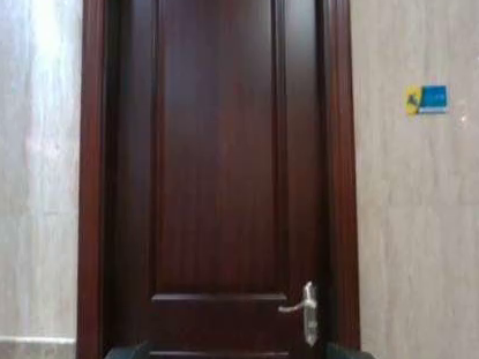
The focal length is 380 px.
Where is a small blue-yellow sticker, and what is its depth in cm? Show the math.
Location: (426, 99)
Edges: (406, 101), (446, 99)
Apparent size = sqrt((446 - 406)**2 + (101 - 99)**2) = 40 px
Actual size ~ 11.5 cm
Distance = focal length * actual size / apparent size = 380 * 11.5 / 40 = 109.2 cm
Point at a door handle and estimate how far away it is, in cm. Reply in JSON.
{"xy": [308, 305], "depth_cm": 113.8}
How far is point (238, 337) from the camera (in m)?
1.162
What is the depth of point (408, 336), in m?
1.035
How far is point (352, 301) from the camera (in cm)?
103.1
